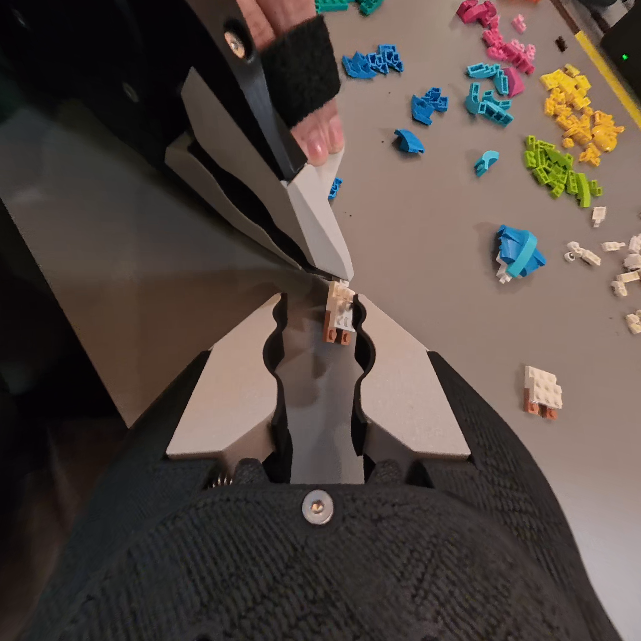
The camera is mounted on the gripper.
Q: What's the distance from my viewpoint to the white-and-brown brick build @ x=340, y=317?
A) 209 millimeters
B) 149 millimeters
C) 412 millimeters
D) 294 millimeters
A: B) 149 millimeters
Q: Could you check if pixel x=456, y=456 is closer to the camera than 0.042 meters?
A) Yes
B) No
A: B) No
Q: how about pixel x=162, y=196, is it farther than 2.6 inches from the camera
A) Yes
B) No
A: A) Yes
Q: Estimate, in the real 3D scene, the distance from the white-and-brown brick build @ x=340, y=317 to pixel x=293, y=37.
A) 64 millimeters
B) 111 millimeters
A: B) 111 millimeters
